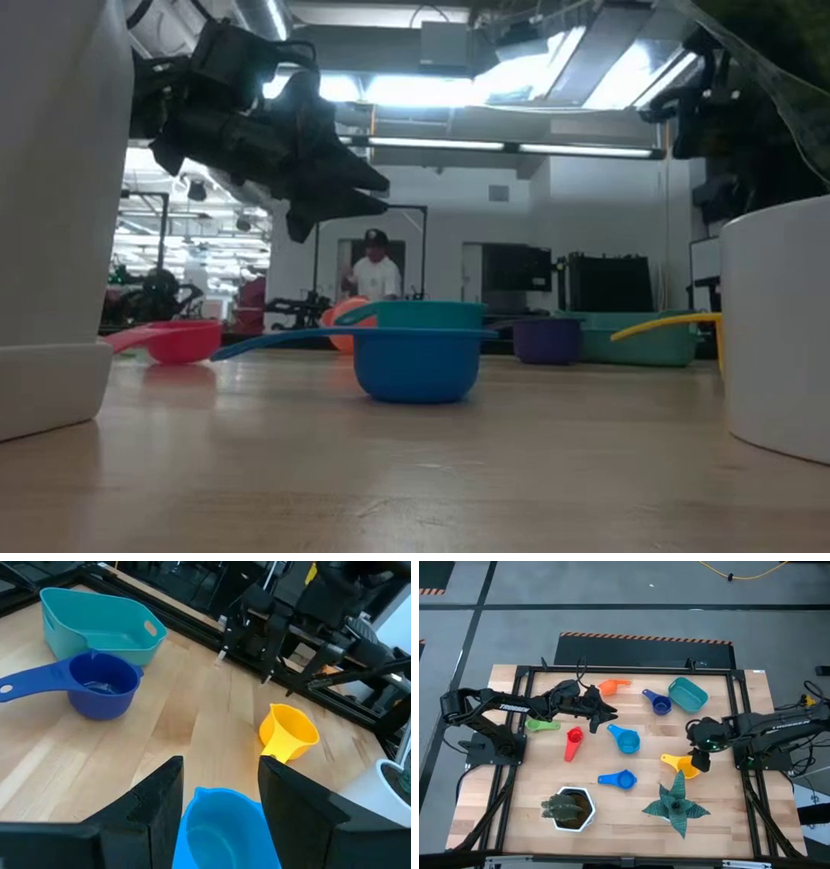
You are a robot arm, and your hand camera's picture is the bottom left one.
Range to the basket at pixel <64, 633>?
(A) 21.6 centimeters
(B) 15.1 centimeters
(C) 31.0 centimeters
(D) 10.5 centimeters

C

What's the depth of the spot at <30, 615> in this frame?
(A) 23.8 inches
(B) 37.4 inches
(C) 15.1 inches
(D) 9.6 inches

C

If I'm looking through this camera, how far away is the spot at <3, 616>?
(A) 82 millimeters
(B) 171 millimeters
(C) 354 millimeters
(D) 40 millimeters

C

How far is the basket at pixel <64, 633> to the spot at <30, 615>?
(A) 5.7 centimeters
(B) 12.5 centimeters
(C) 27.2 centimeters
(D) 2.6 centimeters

B

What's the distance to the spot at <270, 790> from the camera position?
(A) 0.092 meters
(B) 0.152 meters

A

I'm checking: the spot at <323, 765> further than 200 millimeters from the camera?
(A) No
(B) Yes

B

